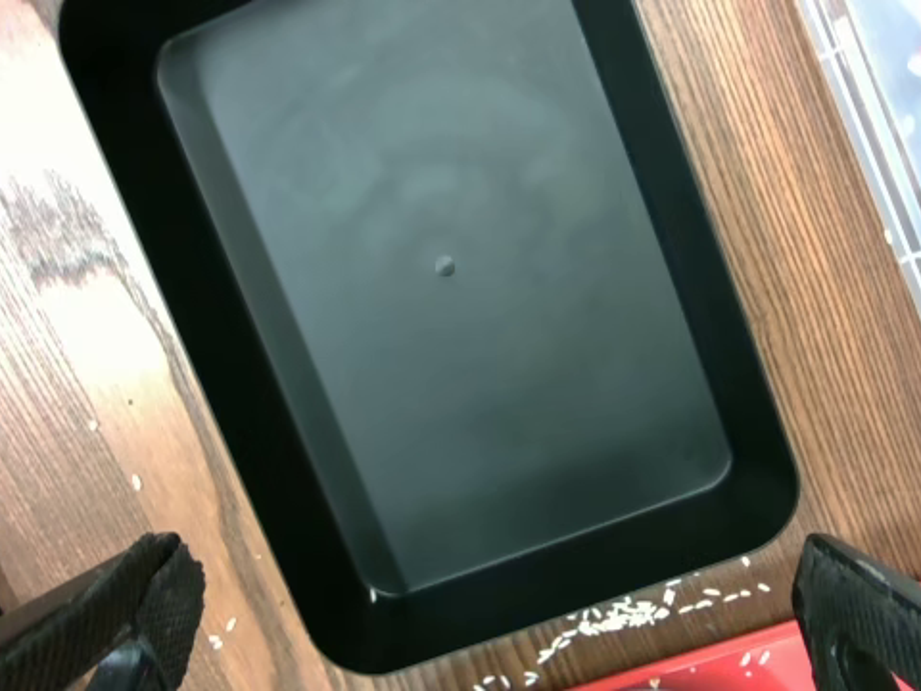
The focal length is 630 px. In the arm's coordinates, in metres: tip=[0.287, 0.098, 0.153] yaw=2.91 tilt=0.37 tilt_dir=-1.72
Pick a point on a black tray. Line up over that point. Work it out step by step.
Black tray: pixel (444, 279)
Going straight down, the gripper lands at: (507, 395)
Error right in the picture ~ -0.027 m
Error up in the picture ~ 0.047 m
Picture right, in the arm's axes = (cos(yaw), sin(yaw)) = (cos(2.91), sin(2.91)) = (-0.973, 0.230)
Picture up, in the arm's axes = (-sin(yaw), cos(yaw)) = (-0.230, -0.973)
Move = error right * picture right + error up * picture up = -0.027 * (-0.973, 0.230) + 0.047 * (-0.230, -0.973) = (0.015, -0.052) m
New position = tip + move = (0.287, 0.098) + (0.015, -0.052) = (0.302, 0.046) m
Length of the move = sqrt(0.015**2 + (-0.052)**2) = 0.054 m
Lined up before moving (within 0.02 m)? 0.054 >= 0.02, so no
